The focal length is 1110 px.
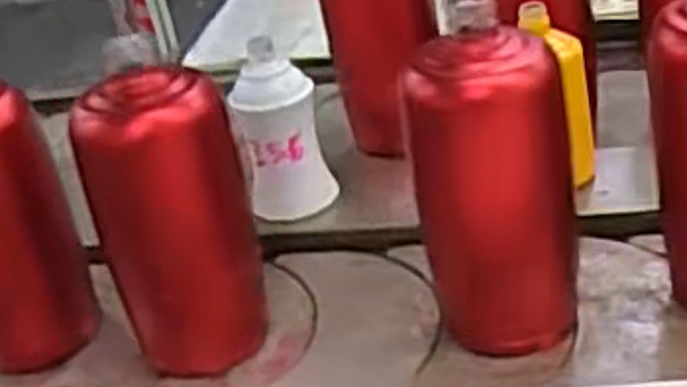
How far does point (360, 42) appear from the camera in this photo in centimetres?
81.2

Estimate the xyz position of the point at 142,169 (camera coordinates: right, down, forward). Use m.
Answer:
(-0.105, -0.012, 0.587)

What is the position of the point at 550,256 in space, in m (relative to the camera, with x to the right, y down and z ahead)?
(0.107, 0.033, 0.575)

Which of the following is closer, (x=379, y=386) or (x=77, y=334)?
(x=379, y=386)

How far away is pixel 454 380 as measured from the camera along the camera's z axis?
587 millimetres

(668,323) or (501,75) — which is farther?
(668,323)

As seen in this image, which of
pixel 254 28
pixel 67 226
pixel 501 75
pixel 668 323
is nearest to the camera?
pixel 501 75

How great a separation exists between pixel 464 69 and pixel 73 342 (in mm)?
299

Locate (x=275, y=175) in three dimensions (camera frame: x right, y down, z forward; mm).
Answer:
(-45, -12, 747)

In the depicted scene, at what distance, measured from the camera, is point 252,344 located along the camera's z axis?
2.130 feet

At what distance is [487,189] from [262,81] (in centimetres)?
21.2

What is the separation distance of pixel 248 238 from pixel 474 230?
0.451ft

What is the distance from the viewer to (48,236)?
66.5 cm

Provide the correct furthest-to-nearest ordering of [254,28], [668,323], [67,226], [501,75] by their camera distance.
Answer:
[254,28]
[67,226]
[668,323]
[501,75]

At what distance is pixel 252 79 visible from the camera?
0.71 metres

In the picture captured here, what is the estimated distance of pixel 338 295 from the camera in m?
0.68

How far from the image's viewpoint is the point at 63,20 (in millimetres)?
1491

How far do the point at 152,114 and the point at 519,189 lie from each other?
19.3cm

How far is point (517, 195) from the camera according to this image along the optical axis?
1.828 ft

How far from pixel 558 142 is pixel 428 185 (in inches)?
2.74

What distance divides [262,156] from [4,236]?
0.559 ft

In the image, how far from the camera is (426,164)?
567 mm
